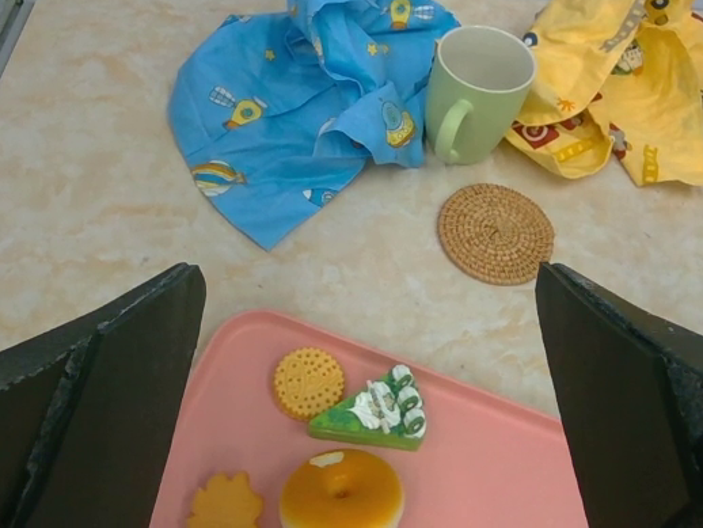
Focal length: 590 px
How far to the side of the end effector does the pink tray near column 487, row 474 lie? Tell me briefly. Roughly 7.7 cm to the right.
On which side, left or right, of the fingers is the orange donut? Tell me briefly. Confirmed: left.
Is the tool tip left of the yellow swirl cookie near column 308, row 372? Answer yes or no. no
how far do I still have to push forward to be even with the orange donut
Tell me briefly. Approximately 0.8 cm.
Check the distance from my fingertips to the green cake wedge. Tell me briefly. About 23.3 cm from the green cake wedge.
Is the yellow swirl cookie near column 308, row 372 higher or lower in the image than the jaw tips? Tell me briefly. In the image, the yellow swirl cookie near column 308, row 372 appears lower than the jaw tips.
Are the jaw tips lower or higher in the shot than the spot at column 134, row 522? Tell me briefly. In the shot, the jaw tips appear higher than the spot at column 134, row 522.
